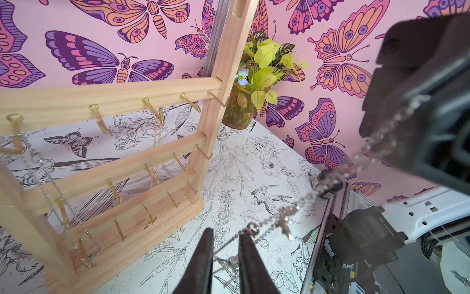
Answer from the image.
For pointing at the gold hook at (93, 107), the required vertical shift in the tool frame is up.
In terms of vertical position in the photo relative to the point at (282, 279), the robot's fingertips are further up.
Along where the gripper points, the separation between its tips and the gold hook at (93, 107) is 7 cm.
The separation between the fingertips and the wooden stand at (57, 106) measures 14 cm.
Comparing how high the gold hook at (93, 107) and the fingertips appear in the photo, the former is higher.
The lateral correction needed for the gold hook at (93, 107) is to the left.
